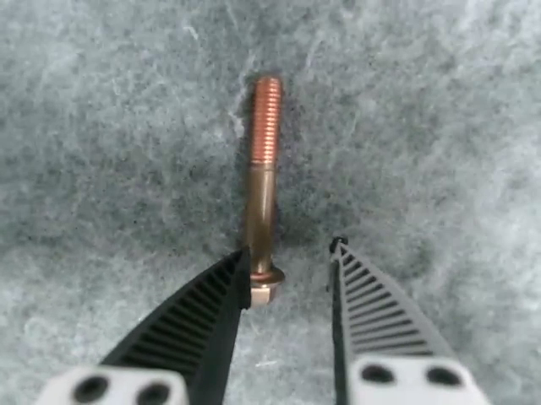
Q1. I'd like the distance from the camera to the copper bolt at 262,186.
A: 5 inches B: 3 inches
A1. A

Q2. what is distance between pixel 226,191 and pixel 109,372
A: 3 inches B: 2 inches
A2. A

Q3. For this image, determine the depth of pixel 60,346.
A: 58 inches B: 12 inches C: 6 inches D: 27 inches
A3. C

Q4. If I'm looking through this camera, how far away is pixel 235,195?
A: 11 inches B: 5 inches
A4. B

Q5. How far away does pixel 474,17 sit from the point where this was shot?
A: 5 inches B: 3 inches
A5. A

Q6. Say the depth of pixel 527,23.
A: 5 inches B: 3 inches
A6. A

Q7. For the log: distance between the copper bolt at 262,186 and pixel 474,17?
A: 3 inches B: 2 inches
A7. A

